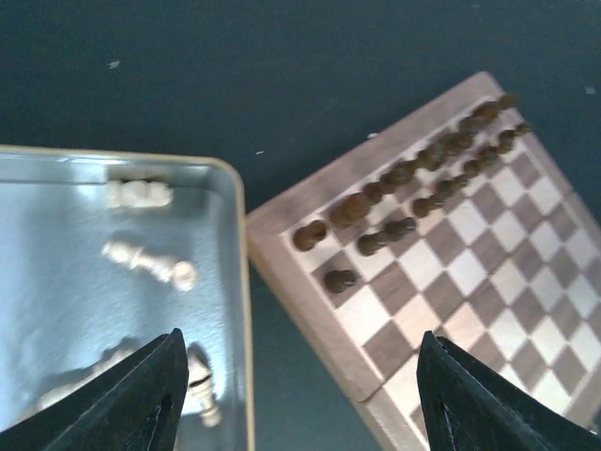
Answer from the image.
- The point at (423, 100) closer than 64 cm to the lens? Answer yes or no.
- Yes
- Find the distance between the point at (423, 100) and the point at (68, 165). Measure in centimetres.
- ~29.8 cm
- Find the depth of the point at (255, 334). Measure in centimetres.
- ~25.0 cm
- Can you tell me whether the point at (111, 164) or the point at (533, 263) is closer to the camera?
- The point at (111, 164)
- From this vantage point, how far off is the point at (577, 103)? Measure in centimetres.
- ~42.6 cm
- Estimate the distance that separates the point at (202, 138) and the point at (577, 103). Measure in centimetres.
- ~43.3 cm
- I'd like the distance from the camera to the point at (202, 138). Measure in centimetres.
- ~27.2 cm
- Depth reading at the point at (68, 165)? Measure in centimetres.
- ~20.4 cm
